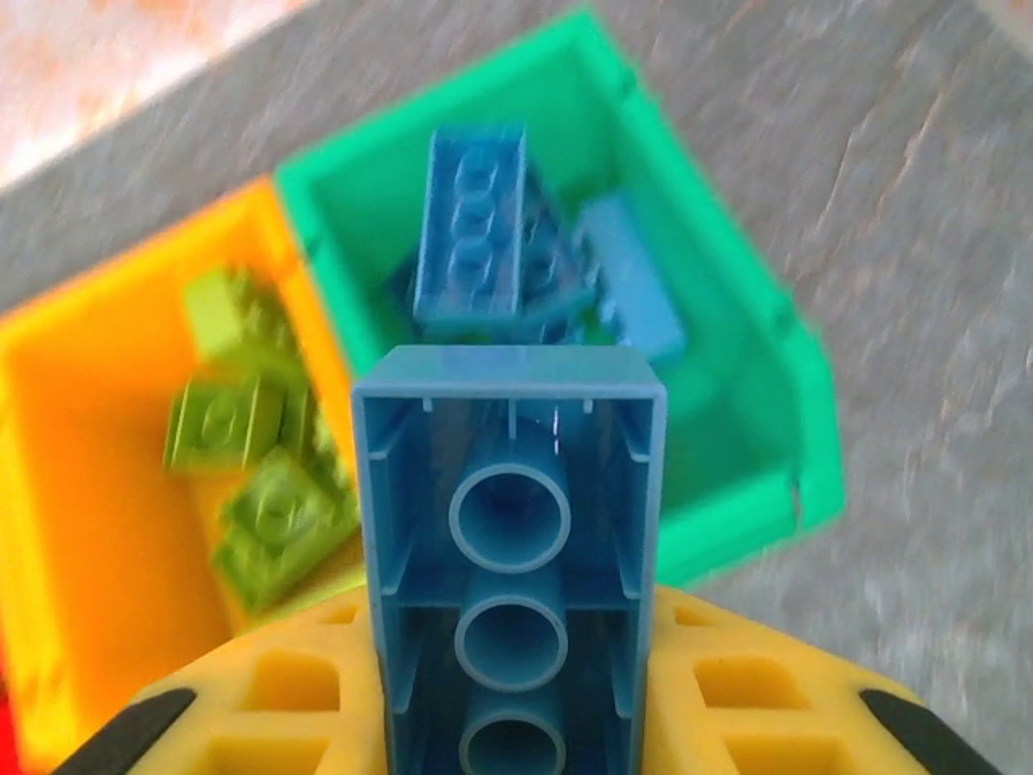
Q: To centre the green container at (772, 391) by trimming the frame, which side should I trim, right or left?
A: left
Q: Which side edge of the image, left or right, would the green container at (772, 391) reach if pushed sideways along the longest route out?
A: left
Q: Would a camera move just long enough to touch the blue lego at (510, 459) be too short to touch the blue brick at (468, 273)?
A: yes
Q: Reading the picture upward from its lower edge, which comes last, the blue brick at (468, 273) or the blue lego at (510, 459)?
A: the blue brick
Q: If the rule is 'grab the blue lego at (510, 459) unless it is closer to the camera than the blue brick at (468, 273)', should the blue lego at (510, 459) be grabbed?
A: no
